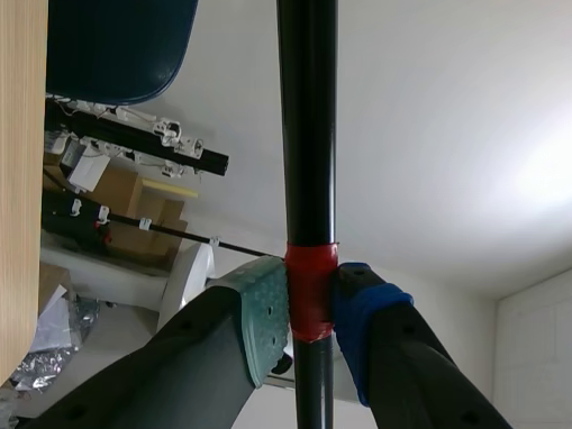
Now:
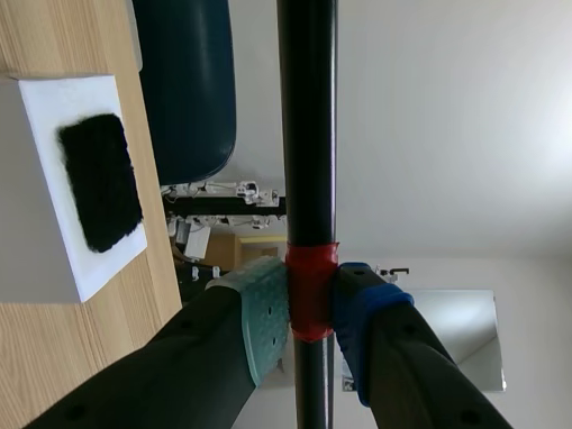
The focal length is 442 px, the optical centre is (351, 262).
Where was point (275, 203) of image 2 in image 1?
[197, 155]
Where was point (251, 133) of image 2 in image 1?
[191, 66]
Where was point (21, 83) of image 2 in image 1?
out of view
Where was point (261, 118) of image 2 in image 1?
[208, 53]
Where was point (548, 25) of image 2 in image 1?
[541, 66]
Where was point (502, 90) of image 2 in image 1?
[473, 115]
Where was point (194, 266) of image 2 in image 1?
[77, 198]
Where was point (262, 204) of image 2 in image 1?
[181, 151]
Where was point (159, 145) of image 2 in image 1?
[62, 33]
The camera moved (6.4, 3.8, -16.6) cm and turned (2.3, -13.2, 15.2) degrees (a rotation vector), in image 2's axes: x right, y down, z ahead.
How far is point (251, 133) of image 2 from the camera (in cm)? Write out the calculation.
Match in image 1: (191, 66)
Lens distortion: small
With the camera's turn undone = (191, 66) rotated by (-2.3, 13.2, -15.2) degrees = (260, 130)
Parallax in x = 260 - 251 = 9 px, too small to triangulate
Depth ~ 174.3 cm
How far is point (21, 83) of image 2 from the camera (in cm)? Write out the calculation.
Match in image 1: out of view, so can't triangulate
Depth ~ 26.4 cm
